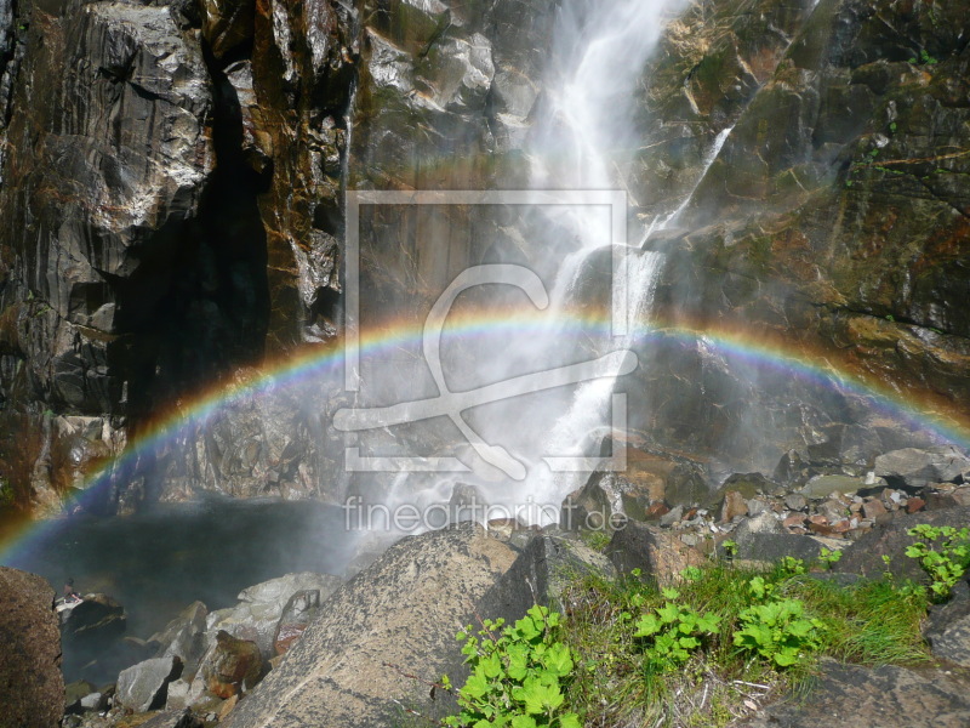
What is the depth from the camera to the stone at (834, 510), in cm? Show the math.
Edges: (817, 510), (846, 510)
True size across the line of sight ≈ 34.9 cm
Size in the image = 846 − 817 = 29 px
Focal length ≈ 600 px
Depth = focal length × true size ÷ size in the image = 600 × 34.9 ÷ 29 = 722.1 cm
